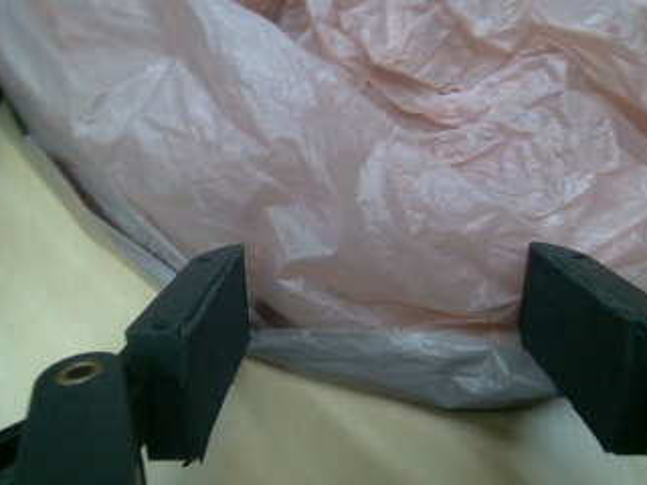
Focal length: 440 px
Is the distance from the camera to the surface at (53, 294) greater than the distance to the surface at (423, 429)? Format: JSON
Answer: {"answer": true}
What's the depth of the surface at (21, 182) in this frame in inches? Format: JSON
Answer: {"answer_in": 4.4}
How far is the surface at (11, 350) from me, looking through this camera in inches? Format: JSON
Answer: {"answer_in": 4.3}
hey which is further back, the surface at (577, 386) or the surface at (308, 461)
Format: JSON
Answer: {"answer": "surface at (308, 461)"}
How much is the distance from the surface at (423, 429) to the surface at (308, 461) in inches? Format: JSON
Answer: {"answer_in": 1.1}
Range to the surface at (538, 380) in inches? Format: JSON
Answer: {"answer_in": 3.3}
Give the 3D distance separating the surface at (11, 350) and the surface at (53, 294). [inches] Format: JSON
Answer: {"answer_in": 0.6}
